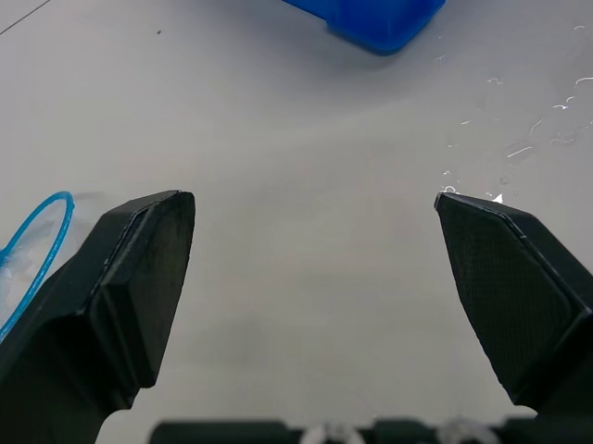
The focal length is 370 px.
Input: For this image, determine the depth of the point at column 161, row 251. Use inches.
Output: 2.8 inches or so.
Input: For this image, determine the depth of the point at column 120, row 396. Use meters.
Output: Depth: 0.063 meters.
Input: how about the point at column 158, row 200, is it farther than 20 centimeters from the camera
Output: No.
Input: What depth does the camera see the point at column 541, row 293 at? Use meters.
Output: The camera is 0.061 meters from the point at column 541, row 293.
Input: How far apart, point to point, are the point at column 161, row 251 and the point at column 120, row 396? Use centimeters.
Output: It comes to 2.7 centimeters.
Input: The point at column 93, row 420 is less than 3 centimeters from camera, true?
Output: No.
